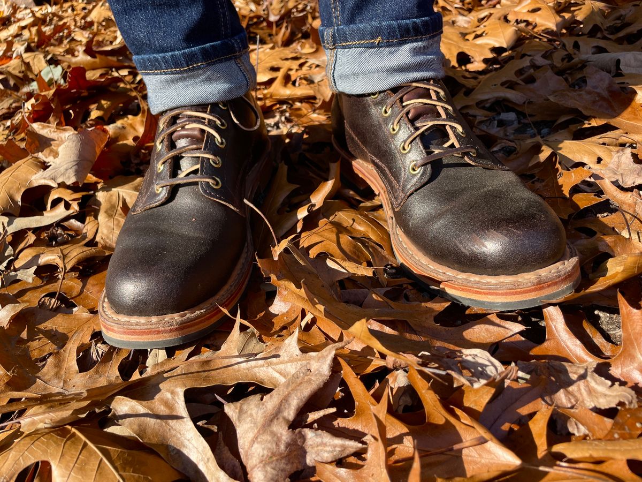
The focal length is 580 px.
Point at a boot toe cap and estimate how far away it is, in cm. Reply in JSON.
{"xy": [494, 237], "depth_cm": 38.7}
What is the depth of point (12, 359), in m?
0.416
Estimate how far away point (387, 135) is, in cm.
46.1
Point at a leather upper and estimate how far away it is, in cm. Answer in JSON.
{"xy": [452, 195], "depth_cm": 41.6}
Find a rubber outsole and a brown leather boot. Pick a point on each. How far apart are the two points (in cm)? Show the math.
Rubber outsole: at (472, 282), depth ≈ 39.4 cm
Brown leather boot: at (187, 227), depth ≈ 42.6 cm
Offset in the image plane ≈ 20.6 cm
Depth offset = 42.6 − 39.4 = 3.2 cm
Total distance = √(offset in the image plane² + depth offset²) = √(20.6² + 3.2²) = 20.8 cm
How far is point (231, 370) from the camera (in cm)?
36.7
